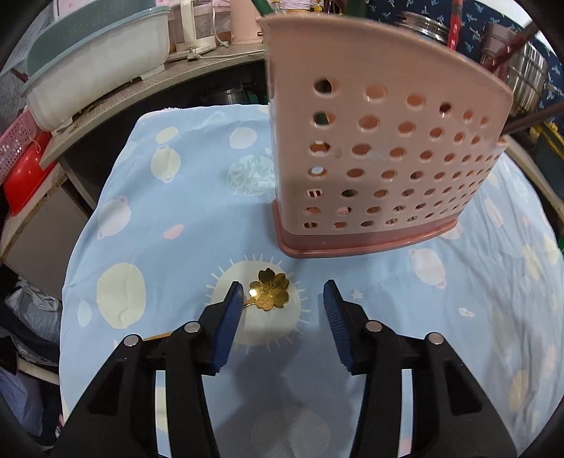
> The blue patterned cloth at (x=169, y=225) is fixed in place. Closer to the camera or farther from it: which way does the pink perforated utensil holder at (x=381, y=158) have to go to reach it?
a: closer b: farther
b
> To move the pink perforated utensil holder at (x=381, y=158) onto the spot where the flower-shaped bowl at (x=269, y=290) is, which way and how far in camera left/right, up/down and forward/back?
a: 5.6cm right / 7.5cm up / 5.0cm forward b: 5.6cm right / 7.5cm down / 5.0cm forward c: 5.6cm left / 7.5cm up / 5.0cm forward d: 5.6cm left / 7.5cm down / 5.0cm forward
d
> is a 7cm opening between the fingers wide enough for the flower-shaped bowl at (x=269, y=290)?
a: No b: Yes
b
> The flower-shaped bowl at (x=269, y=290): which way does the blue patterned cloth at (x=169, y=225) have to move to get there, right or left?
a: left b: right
b
